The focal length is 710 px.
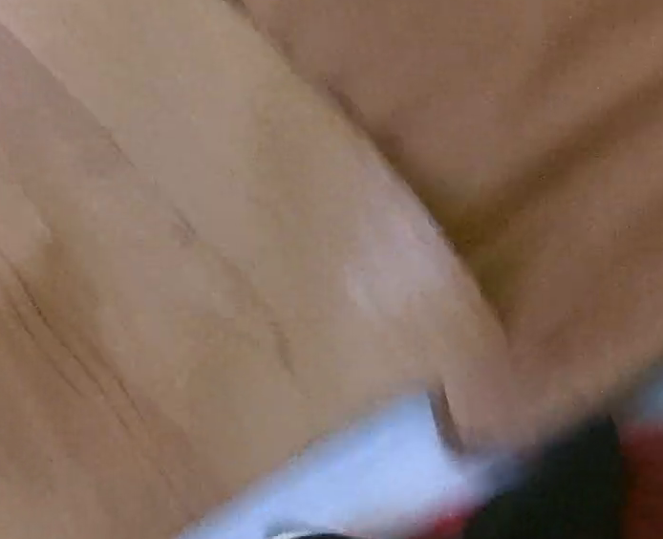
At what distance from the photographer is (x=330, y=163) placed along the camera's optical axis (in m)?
0.305

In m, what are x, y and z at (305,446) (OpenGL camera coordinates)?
(-0.013, -0.088, -0.347)

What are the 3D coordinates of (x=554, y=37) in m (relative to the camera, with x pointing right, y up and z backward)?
(0.097, 0.104, -0.292)

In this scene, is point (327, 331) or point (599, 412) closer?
point (599, 412)

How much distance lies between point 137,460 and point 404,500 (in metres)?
0.162

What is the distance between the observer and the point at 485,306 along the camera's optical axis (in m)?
0.308

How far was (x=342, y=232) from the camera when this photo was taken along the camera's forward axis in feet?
1.017

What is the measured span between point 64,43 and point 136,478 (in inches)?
8.84

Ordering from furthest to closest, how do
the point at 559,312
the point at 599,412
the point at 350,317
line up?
1. the point at 350,317
2. the point at 559,312
3. the point at 599,412

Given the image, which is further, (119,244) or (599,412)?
(119,244)

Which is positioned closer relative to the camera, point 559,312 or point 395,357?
point 559,312

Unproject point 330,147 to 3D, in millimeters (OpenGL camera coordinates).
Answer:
(0, 52, -304)

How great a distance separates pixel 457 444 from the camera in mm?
259

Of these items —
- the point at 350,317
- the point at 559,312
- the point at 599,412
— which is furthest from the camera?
the point at 350,317

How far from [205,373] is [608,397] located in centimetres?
19.8

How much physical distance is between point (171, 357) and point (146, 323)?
21 millimetres

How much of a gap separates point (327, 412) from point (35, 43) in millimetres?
223

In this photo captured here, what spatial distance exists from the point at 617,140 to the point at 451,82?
7.8 centimetres

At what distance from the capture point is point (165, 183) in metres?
0.316

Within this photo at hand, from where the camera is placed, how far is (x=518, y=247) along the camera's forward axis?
1.009ft

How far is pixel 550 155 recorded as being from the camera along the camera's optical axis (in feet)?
0.988

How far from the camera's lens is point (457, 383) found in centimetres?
29.2

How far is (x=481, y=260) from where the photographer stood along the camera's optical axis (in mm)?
312
